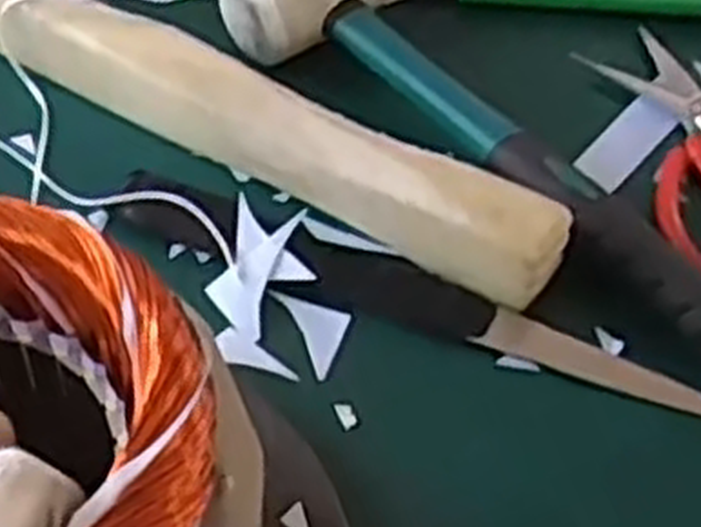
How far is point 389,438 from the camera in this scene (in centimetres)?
43.8

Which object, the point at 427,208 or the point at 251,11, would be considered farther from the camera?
the point at 251,11

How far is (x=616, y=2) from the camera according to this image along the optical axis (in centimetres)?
56.7

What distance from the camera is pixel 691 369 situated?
0.450 m

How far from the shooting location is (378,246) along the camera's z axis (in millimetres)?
475

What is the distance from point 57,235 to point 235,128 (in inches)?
8.06

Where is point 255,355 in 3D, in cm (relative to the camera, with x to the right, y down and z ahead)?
(-3.6, 3.4, 44.7)

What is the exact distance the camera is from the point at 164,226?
48.1cm

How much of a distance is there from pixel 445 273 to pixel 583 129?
111mm

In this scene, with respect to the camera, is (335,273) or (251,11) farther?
(251,11)

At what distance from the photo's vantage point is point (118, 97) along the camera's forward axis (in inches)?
19.98

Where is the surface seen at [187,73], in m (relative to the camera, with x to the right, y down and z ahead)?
(-0.067, -0.078, 0.491)

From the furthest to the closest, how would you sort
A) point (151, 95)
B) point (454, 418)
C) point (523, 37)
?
point (523, 37)
point (151, 95)
point (454, 418)

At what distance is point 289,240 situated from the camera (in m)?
0.474

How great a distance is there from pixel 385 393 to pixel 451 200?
0.075 m

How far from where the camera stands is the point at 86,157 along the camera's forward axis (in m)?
0.509

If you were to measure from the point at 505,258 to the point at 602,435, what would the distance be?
71mm

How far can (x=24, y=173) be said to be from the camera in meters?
0.498

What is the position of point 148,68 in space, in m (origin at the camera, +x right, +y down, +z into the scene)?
(-0.085, -0.082, 0.498)

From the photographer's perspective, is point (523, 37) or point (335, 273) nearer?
point (335, 273)

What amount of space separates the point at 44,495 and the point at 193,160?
0.925ft

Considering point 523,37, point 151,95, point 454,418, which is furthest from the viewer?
point 523,37

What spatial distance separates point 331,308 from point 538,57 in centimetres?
17.3
